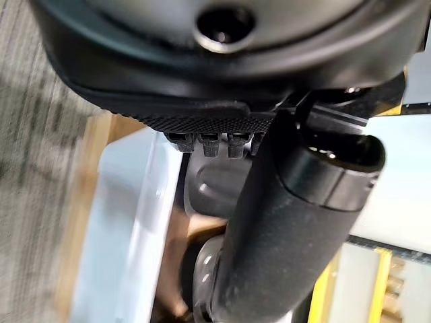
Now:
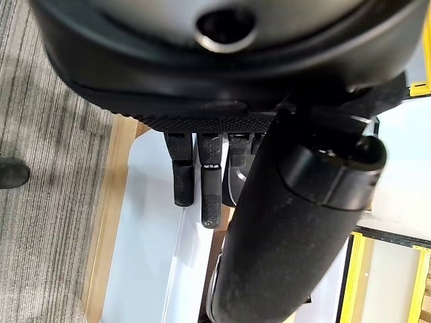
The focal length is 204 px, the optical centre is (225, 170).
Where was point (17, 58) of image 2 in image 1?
out of view
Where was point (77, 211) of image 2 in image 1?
[47, 212]
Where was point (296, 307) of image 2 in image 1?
on the gripper
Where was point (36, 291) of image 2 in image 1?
[4, 289]
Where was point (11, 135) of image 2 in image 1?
out of view
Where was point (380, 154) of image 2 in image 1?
on the gripper
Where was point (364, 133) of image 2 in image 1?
on the gripper
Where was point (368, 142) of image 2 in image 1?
on the gripper
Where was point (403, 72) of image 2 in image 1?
on the gripper
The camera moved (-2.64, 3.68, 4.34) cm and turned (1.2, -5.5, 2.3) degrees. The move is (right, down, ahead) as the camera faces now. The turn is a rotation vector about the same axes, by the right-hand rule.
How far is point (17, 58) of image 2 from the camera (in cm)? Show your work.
Match in image 1: out of view, so can't triangulate
Estimated depth ≈ 49.2 cm
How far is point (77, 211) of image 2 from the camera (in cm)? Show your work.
Match in image 1: (47, 212)
Lens distortion: small
With the camera's turn undone = (47, 212) rotated by (-1.2, 5.5, -2.3) degrees = (80, 219)
Parallax in y = 219 − 211 = 8 px, too small to triangulate
Estimated depth ≈ 61.0 cm
